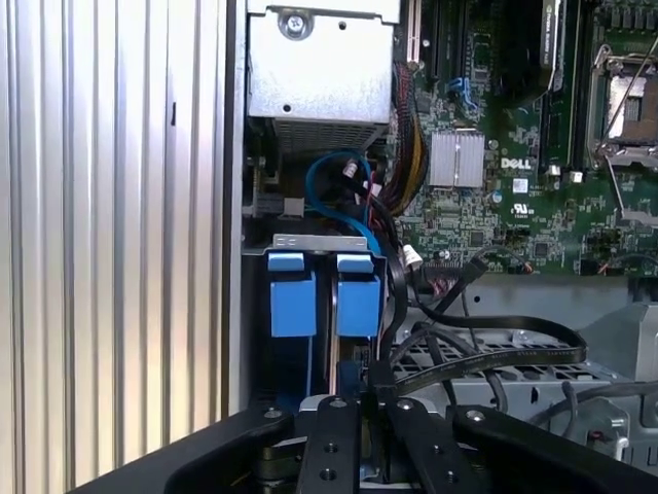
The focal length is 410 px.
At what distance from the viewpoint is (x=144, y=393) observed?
338 millimetres

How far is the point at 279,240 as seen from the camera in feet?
0.611

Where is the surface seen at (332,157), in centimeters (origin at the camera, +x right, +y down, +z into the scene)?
(0.2, -5.6, 24.3)

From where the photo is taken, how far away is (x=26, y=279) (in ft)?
1.053

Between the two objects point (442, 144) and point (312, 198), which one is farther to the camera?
point (442, 144)

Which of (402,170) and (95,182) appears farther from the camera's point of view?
(95,182)

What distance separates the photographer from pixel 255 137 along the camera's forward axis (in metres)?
0.199

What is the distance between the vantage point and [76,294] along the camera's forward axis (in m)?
0.326

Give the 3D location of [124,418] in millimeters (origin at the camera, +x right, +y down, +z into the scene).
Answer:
(-172, 140, 337)

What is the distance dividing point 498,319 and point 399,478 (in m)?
0.263

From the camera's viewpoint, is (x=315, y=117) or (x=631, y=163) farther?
(x=631, y=163)

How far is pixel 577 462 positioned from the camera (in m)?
0.083

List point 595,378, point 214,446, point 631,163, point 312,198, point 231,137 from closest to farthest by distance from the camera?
point 214,446 < point 231,137 < point 312,198 < point 595,378 < point 631,163

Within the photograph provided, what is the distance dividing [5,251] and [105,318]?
9.2cm

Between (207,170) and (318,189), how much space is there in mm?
122

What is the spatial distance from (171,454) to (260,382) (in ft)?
0.713

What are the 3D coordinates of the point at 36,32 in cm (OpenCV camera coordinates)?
(-22.7, -16.9, 31.2)

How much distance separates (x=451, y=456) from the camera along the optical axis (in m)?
0.085

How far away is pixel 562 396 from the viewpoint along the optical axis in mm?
264

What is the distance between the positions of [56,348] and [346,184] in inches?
10.74

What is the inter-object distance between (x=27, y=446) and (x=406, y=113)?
0.391 meters

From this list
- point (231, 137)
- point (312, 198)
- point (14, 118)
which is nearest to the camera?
point (231, 137)

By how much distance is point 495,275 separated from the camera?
1.158 feet
